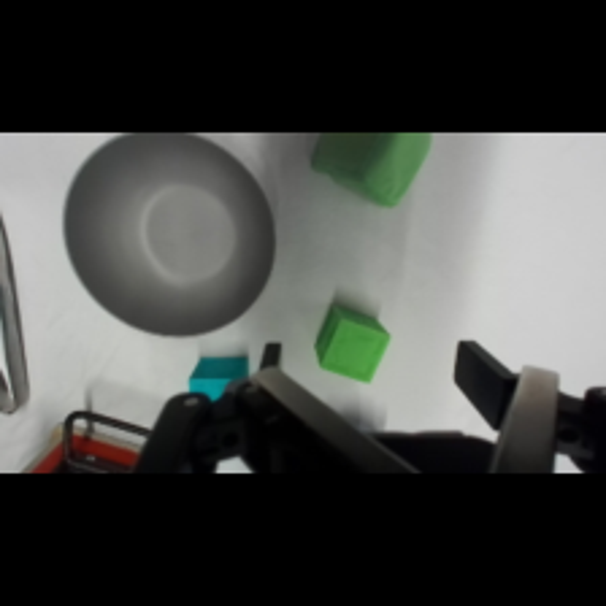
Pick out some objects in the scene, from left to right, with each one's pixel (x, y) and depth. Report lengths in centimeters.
silver metal object: [14, 385]; 35.9 cm
gray bowl: [171, 234]; 33.4 cm
teal block: [212, 377]; 33.2 cm
green block: [350, 344]; 33.0 cm
green block: [377, 166]; 29.2 cm

